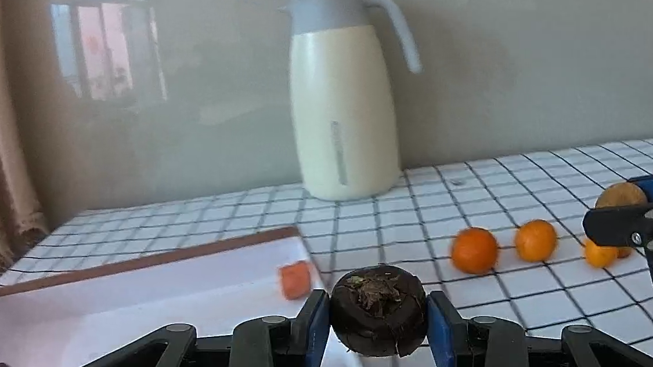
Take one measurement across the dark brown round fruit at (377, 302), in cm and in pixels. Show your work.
Actual span ≈ 3.3 cm
Endpoints: (377, 265), (379, 356)
Span in the image = √((379 - 377)² + (356 - 265)²) = 91 px
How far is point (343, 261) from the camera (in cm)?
42.0
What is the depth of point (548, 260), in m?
0.373
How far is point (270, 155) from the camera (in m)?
0.659
